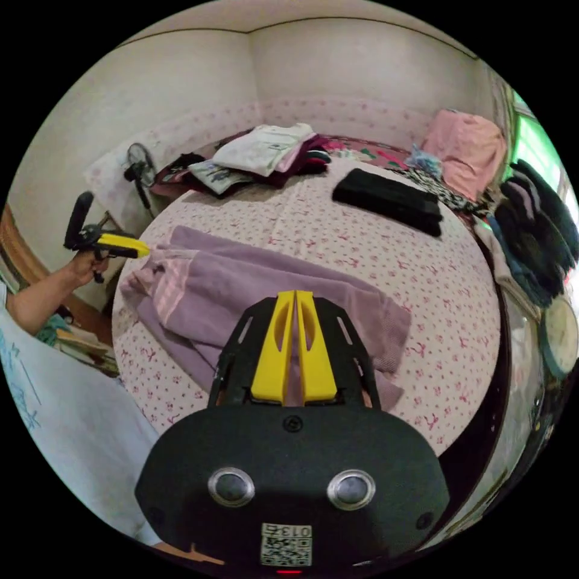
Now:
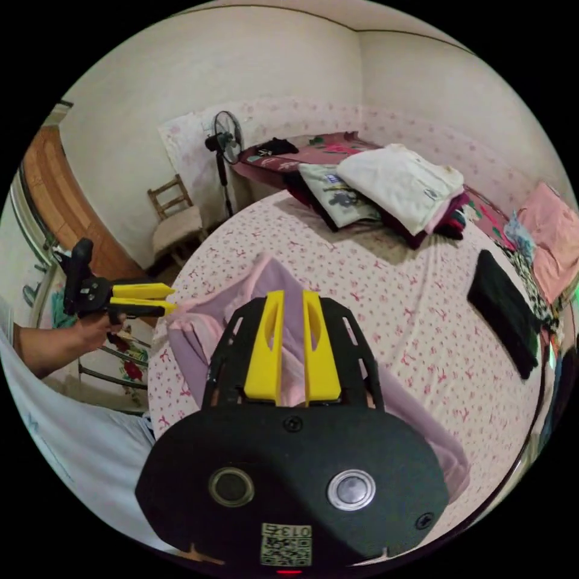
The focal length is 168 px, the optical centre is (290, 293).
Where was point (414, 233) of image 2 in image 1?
[267, 175]
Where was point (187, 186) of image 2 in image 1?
[117, 219]
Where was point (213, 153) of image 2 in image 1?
[132, 183]
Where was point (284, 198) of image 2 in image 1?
[189, 195]
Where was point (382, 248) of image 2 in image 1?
[254, 196]
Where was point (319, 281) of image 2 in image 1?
[211, 227]
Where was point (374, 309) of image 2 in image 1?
[246, 226]
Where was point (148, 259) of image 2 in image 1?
[100, 298]
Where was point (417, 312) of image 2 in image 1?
[279, 218]
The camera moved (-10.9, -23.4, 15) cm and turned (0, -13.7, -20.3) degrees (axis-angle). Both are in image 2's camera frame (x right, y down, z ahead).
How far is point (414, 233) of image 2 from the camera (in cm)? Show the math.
Match in image 1: (267, 175)
Lens distortion: too large to triangulate
Estimated depth ≈ 30.8 cm
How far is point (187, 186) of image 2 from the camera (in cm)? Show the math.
Match in image 1: (117, 219)
Lens distortion: too large to triangulate
Estimated depth ≈ 120.2 cm
